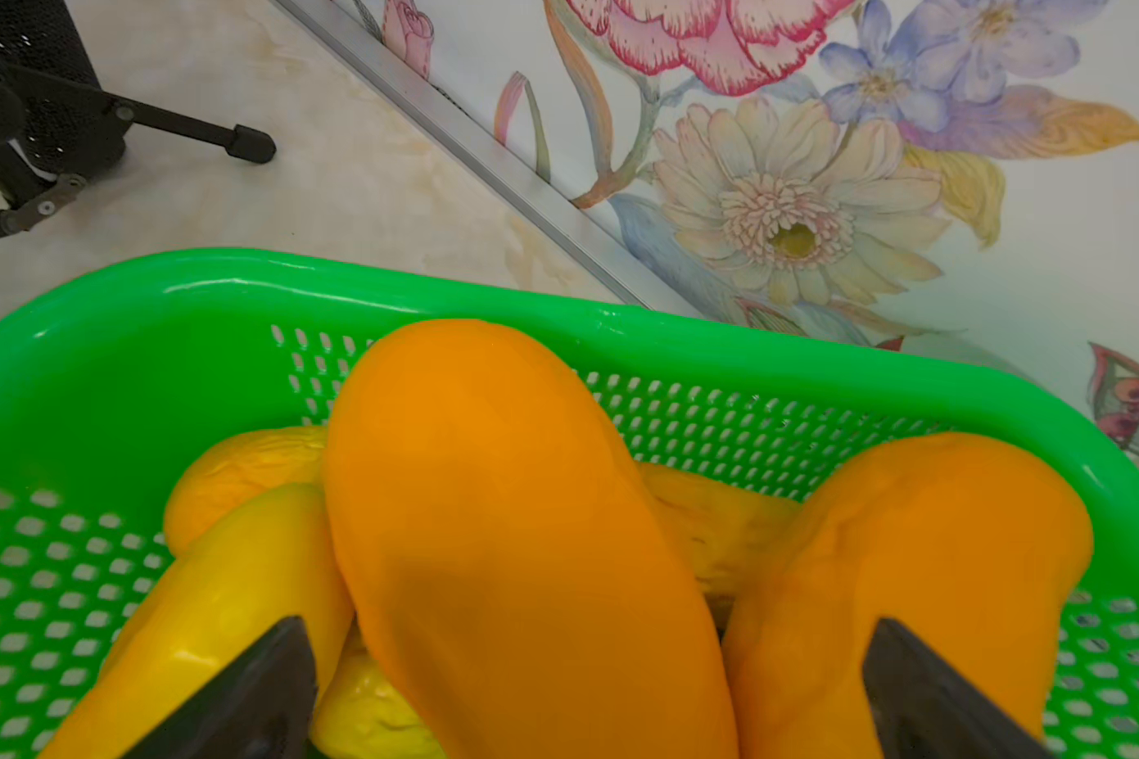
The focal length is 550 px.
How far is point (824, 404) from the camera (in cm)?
19.2
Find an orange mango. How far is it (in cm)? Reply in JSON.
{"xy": [509, 554], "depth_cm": 12.3}
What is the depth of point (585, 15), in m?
0.260
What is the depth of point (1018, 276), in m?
0.210
